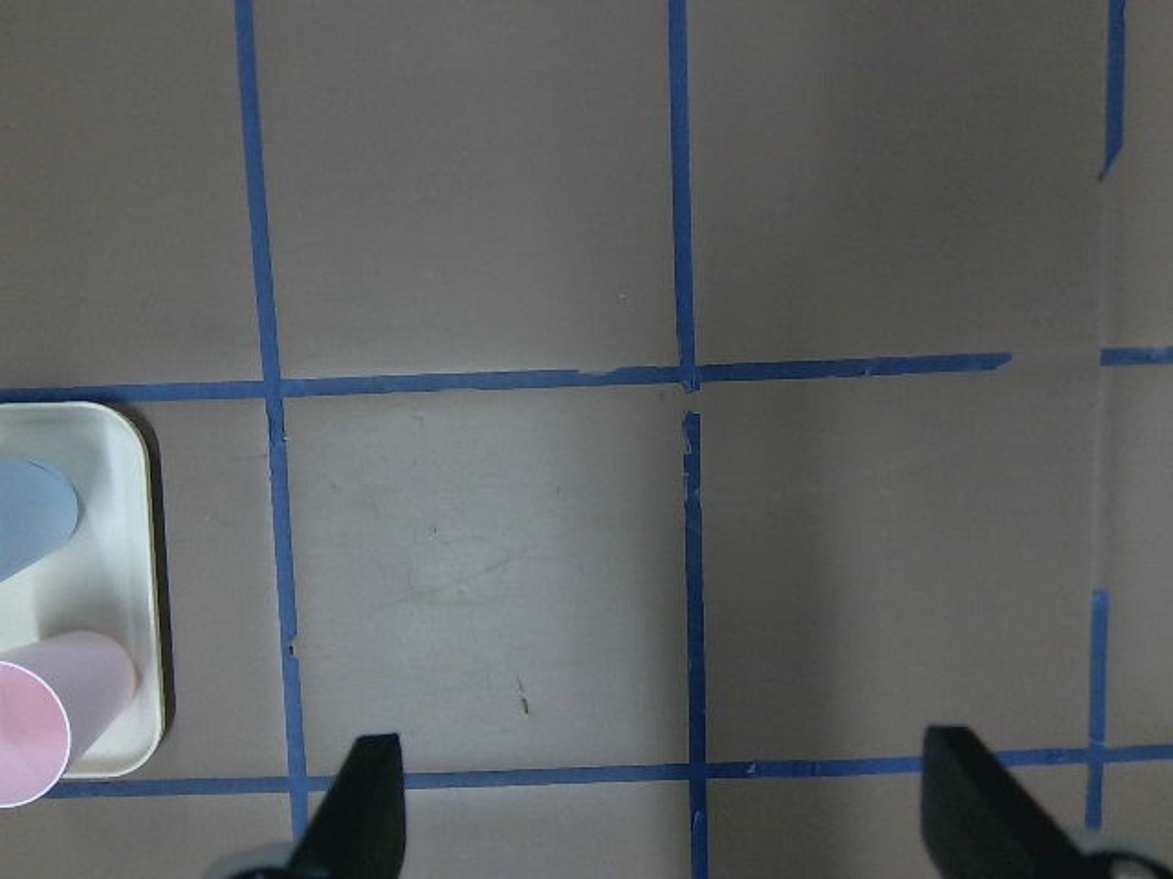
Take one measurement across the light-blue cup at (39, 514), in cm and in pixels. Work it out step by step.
Physical size ≈ 5.6 cm
Edge pixels: (39, 462), (39, 559)
Size in pixels = 559 − 462 = 97 px
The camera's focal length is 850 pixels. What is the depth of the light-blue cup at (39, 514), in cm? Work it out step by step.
Depth = focal length × physical size ÷ size in pixels = 850 × 5.6 ÷ 97 = 49.1 cm
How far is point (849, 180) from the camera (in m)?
0.48
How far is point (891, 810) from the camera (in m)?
0.52
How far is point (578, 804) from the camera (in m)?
0.52
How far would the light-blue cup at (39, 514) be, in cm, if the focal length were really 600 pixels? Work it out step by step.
Depth = focal length × physical size ÷ size in pixels = 600 × 5.6 ÷ 97 = 34.6 cm
